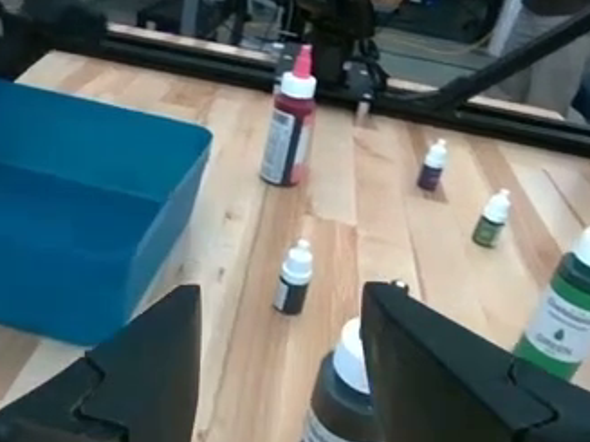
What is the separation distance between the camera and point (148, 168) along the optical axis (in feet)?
1.442

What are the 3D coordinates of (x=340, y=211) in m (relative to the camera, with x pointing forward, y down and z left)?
(0.504, -0.008, -0.037)

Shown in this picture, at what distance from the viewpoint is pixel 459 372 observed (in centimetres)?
7.2

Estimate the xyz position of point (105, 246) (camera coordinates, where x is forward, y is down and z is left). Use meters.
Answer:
(0.390, 0.017, 0.130)

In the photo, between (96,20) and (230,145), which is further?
(230,145)

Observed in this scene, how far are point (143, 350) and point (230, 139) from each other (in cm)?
52.5

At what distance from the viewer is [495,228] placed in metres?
0.500

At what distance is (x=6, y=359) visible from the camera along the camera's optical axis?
28.6cm

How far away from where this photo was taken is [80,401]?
62mm

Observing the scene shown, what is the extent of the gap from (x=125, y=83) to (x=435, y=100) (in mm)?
383

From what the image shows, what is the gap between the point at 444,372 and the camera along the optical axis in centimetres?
7.4

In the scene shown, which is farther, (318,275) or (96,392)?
(318,275)

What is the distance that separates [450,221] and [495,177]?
0.138m

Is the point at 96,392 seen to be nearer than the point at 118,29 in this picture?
Yes

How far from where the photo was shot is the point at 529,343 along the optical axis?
366 mm

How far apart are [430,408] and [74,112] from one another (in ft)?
1.343

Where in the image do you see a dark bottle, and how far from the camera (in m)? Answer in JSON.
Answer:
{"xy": [329, 433], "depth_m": 0.224}

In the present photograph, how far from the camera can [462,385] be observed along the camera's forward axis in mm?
70
